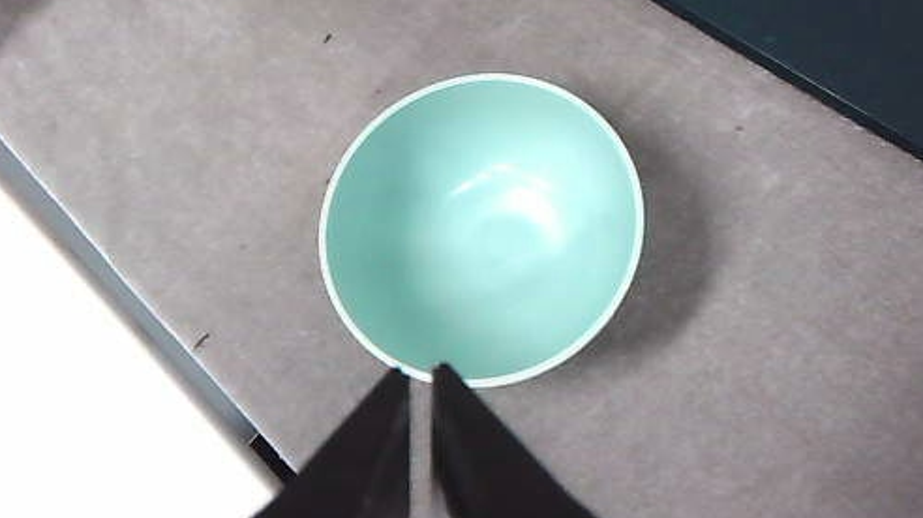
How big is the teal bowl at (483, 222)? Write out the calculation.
Actual size ≈ 12.4 cm
Edges: (319, 230), (642, 230)
Apparent size = 642 - 319 = 323 px
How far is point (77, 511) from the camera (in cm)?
36.6
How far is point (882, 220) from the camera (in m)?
0.320
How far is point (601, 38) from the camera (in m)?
0.379
